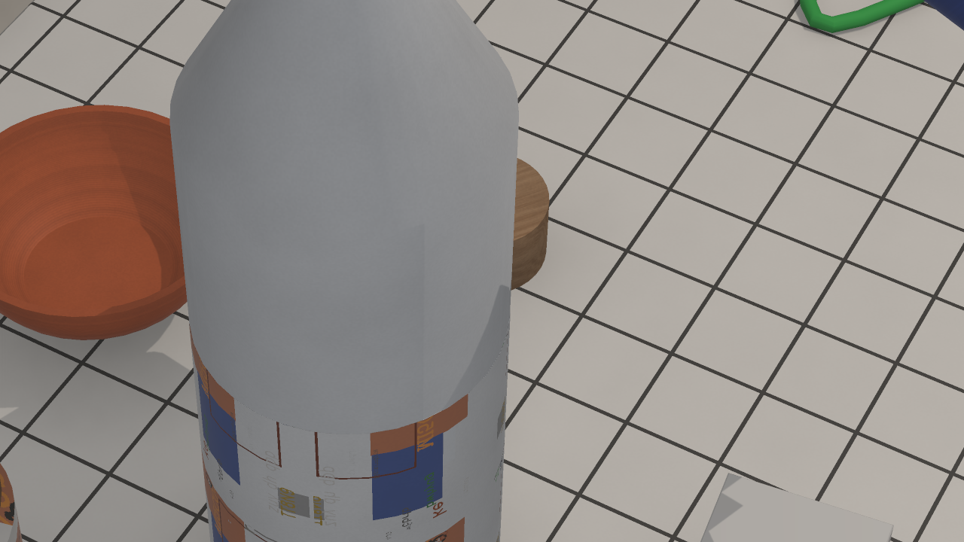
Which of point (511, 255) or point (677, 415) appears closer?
point (511, 255)

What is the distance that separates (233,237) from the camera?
645 mm

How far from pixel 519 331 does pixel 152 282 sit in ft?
0.428

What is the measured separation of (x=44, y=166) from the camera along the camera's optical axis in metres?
0.936

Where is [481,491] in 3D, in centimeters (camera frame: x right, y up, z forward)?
(0.0, -6.3, 74.3)

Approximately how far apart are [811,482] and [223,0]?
31.3cm

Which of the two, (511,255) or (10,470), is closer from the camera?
(511,255)

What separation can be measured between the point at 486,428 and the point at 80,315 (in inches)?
7.86

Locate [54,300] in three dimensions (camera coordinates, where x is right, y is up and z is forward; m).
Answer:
(-0.149, -0.010, 0.916)

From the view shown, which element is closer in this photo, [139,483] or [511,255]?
[511,255]

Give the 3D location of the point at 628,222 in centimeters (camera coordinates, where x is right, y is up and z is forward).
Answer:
(5.3, 1.8, 95.1)

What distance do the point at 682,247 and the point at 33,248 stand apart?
0.232m

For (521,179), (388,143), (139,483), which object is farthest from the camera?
(521,179)

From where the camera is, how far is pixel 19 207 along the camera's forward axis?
0.932 metres

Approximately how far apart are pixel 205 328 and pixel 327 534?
0.075m

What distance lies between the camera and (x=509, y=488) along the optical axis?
871mm

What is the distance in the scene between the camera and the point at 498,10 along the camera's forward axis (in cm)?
102.4

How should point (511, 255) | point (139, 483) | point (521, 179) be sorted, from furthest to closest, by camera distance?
1. point (521, 179)
2. point (139, 483)
3. point (511, 255)

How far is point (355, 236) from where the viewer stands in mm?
632

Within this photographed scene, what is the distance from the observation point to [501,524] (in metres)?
0.862

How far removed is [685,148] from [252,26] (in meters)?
0.376

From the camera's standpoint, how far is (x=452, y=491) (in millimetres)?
727

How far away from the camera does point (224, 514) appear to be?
29.47 inches
